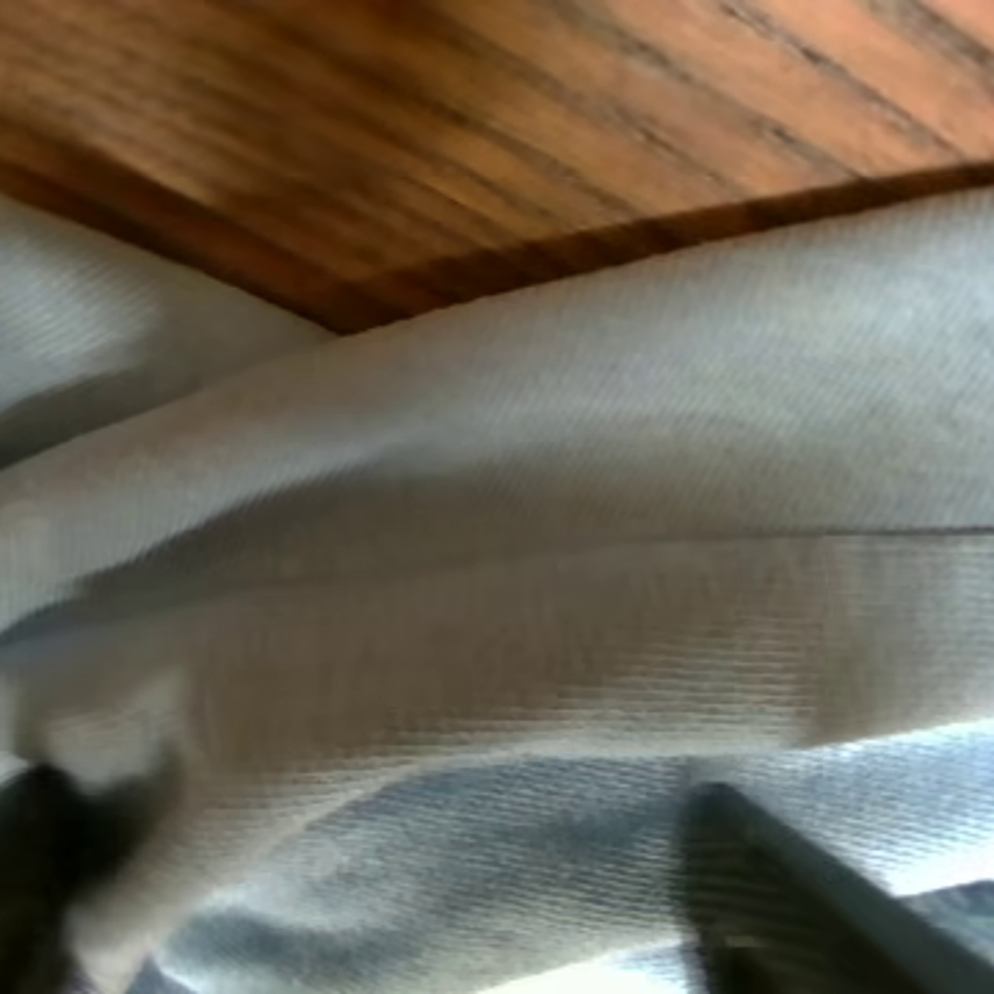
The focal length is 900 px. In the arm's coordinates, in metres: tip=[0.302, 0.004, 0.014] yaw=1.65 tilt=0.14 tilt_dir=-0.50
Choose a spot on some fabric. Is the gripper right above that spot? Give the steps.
Fabric: pixel (771, 512)
Where the gripper would land: (375, 817)
Offset right in the picture ≈ 0.036 m
Offset up in the picture ≈ 0.033 m
Picture right, in the arm's axes = (cos(yaw), sin(yaw)) = (cos(1.65), sin(1.65)) = (-0.079, 0.997)
Picture up, in the arm's axes = (-sin(yaw), cos(yaw)) = (-0.997, -0.079)
Move = offset right × picture right + offset up × picture up = 0.036 × (-0.079, 0.997) + 0.033 × (-0.997, -0.079) = (-0.036, 0.033) m
New position = tip + move = (0.302, 0.004) + (-0.036, 0.033) = (0.266, 0.037) m
Distance to move = √((-0.036)² + 0.033²) = 0.049 m
Lined up (within 0.02 m)? 0.049 ≥ 0.02, so no
